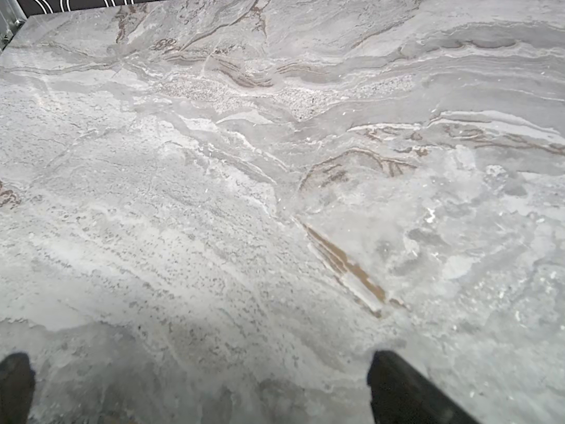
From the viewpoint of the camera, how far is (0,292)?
15.8 cm

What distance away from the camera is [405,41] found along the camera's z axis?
0.289 metres

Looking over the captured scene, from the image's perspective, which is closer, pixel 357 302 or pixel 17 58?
pixel 357 302

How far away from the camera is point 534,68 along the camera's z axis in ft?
0.883

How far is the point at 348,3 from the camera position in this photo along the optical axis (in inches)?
12.81

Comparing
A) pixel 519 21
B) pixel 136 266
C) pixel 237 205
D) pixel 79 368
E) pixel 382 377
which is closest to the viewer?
pixel 382 377

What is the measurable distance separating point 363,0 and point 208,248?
0.269 meters

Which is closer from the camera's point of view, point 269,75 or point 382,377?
point 382,377

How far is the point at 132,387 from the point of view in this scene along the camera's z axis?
0.143 m

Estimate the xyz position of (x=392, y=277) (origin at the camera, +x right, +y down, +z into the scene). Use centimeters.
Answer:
(4.7, 2.7, 17.9)

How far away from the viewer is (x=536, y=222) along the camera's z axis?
20.0cm

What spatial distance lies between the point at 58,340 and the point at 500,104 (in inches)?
11.06

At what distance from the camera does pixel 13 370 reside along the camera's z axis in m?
0.079

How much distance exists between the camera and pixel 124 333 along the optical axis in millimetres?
154

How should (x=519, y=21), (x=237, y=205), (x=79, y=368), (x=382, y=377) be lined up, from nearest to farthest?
(x=382, y=377) → (x=79, y=368) → (x=237, y=205) → (x=519, y=21)

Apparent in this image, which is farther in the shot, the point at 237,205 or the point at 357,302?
the point at 237,205

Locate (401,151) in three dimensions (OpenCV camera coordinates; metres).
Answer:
(0.067, -0.034, 0.223)

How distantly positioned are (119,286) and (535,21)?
346 millimetres

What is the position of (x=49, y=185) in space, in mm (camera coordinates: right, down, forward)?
(-149, -15, 198)

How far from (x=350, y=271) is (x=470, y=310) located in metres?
0.048

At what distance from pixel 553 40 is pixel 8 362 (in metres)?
0.362

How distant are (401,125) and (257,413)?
0.573 feet

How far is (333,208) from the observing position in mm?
198
